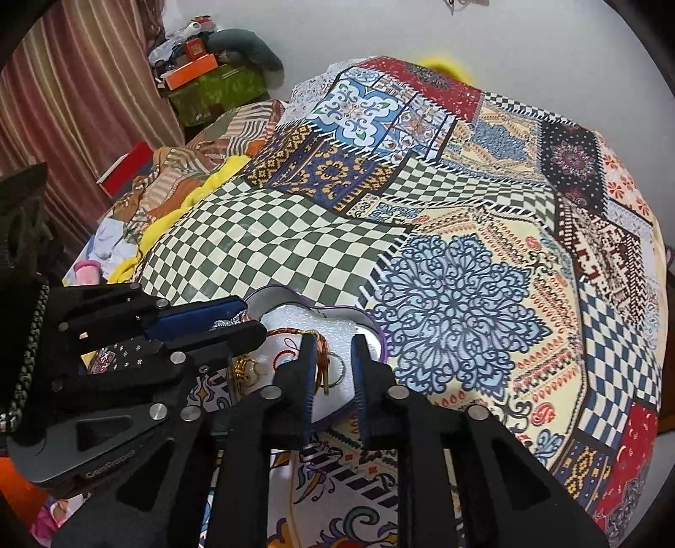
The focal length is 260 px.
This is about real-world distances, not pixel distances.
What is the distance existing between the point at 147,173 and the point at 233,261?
0.841 meters

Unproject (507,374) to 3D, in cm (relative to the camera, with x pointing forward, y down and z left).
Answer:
(11.8, 5.6, -10.4)

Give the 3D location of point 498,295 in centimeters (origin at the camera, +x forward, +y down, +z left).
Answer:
(15.5, 1.2, -11.9)

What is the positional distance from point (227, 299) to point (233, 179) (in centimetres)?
23.3

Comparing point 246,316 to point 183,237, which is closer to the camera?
point 246,316

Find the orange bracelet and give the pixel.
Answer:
(323, 352)

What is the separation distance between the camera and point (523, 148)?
0.337 m

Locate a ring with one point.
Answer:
[338,369]

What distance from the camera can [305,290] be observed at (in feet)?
0.654

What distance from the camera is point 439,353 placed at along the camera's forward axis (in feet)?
0.484

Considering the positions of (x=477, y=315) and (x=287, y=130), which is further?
(x=287, y=130)

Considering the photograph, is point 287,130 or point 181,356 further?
point 287,130

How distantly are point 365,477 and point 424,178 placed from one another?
318mm

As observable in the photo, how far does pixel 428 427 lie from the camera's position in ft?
0.202

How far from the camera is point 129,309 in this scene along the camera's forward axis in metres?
0.106

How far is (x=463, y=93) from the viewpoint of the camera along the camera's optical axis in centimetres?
39.6

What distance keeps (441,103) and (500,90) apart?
2.592 ft

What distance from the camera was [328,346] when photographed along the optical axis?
153 millimetres

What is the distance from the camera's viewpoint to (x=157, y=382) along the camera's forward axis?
0.260 feet
